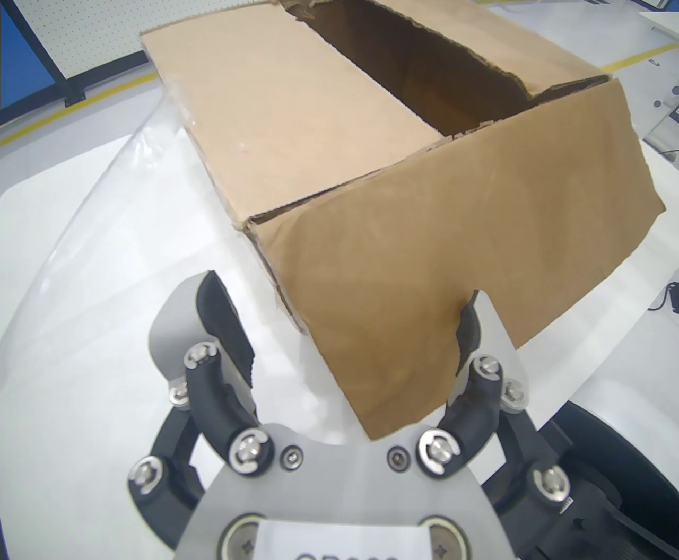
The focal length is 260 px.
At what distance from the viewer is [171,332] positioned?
7.6cm

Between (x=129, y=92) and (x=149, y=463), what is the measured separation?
223.6 cm

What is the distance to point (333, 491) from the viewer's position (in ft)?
0.173

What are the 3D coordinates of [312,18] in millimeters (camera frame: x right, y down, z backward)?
(-34, -262, -237)

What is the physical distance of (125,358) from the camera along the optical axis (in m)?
0.230

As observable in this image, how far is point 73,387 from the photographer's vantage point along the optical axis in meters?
0.215

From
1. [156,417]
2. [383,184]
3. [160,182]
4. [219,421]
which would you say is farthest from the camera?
[160,182]

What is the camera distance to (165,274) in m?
0.269

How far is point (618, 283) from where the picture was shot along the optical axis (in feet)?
0.905

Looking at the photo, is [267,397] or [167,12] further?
[167,12]

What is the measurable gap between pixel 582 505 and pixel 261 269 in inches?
28.38

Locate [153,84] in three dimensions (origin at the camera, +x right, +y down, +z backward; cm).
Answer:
(-120.9, -122.9, -147.3)

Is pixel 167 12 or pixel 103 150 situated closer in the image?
pixel 103 150

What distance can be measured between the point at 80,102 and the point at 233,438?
2.390 metres

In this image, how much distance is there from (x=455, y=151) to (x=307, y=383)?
0.209 metres

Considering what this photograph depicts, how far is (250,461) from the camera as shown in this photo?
54mm

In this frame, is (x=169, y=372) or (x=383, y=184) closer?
(x=169, y=372)

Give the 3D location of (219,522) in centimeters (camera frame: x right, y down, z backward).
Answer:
(-2.6, 5.0, -4.9)

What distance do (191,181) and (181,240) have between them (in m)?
0.094

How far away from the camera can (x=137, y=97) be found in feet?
4.631

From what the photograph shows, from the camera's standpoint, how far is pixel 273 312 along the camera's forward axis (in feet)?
0.840

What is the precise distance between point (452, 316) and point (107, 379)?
29.9 cm

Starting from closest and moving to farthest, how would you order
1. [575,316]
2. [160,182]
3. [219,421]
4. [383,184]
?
[219,421], [383,184], [575,316], [160,182]
